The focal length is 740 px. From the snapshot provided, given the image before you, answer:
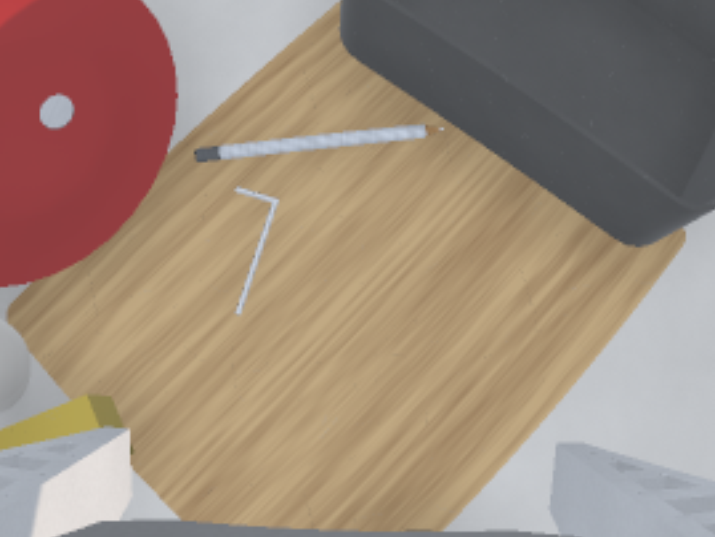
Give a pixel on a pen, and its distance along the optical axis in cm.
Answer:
(314, 142), 39.6 cm

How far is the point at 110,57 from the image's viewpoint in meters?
0.400

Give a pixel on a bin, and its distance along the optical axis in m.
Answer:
(564, 30), 0.424 m

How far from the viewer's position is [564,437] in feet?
1.251

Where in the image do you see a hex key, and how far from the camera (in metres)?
(259, 243), 0.390 metres

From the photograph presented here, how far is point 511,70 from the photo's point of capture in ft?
1.366

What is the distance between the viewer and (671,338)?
1.293 feet

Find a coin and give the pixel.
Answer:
(57,112)

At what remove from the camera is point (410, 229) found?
398 millimetres

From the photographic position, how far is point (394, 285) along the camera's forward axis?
1.285 feet
